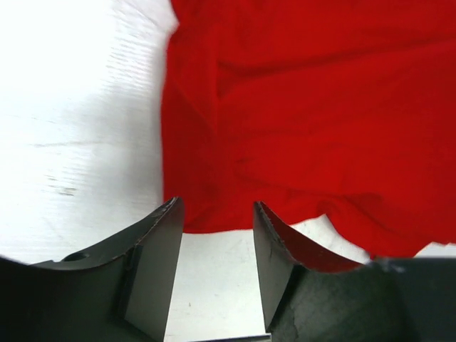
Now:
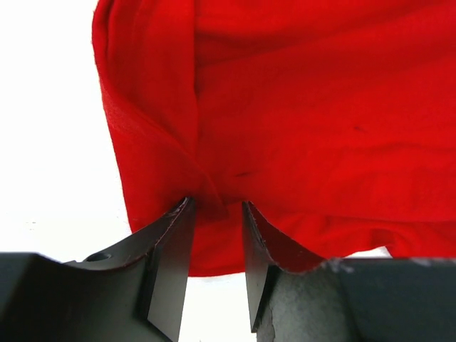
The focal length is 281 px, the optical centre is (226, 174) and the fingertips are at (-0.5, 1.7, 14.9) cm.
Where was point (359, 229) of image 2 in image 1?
[310, 201]
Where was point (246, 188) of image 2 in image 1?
[242, 170]
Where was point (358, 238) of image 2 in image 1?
[309, 208]
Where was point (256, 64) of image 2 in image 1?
[252, 87]
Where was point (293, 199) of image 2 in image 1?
[271, 178]
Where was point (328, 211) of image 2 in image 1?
[291, 186]
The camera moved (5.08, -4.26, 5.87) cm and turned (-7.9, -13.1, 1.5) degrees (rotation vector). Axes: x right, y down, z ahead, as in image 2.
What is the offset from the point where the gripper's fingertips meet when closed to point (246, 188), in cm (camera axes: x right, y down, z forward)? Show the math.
Match in image 1: (242, 170)
Lens distortion: small
Corrected for the turn = (242, 170) rotated by (7.9, 13.1, -1.5) degrees = (309, 128)
Parallax in x = 309 - 246 = 63 px
Pixels from centre = 309 - 226 = 83 px
Depth = (focal length * move right - pixels from centre * move ahead) / parallax = (281 * 5.08 - 83 * 5.87) / 63 = (1427.48 - 487.21) / 63 = 940.27 / 63 = 14.9 cm
Right of the camera = (x - centre x) * depth / focal length = (246 - 226) * 14.9 / 281 = 1.1 cm
Down from the camera = (y - centre y) * depth / focal length = (188 - 174) * 14.9 / 281 = 0.7 cm
Offset = (right, down, depth) - fingertips = (1.1, 0.7, 14.9) - (-0.5, 1.7, 14.9) = (1.6, -1.0, 0.0) cm
Is that point where the fingertips would close? maybe
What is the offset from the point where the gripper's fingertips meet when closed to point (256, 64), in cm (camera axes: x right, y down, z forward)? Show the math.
Match in image 1: (252, 87)
Lens distortion: small
Corrected for the turn = (252, 87) rotated by (7.9, 13.1, -1.5) degrees = (320, 35)
Parallax in x = 320 - 256 = 64 px
Pixels from centre = 320 - 226 = 94 px
Depth = (focal length * move right - pixels from centre * move ahead) / parallax = (281 * 5.08 - 94 * 5.87) / 64 = (1427.48 - 551.78) / 64 = 875.7 / 64 = 13.7 cm
Right of the camera = (x - centre x) * depth / focal length = (256 - 226) * 13.7 / 281 = 1.5 cm
Down from the camera = (y - centre y) * depth / focal length = (64 - 174) * 13.7 / 281 = -5.4 cm
Offset = (right, down, depth) - fingertips = (1.5, -5.4, 13.7) - (-0.5, 1.7, 14.9) = (2.0, -7.1, -1.2) cm
Is that point where the fingertips would close? no
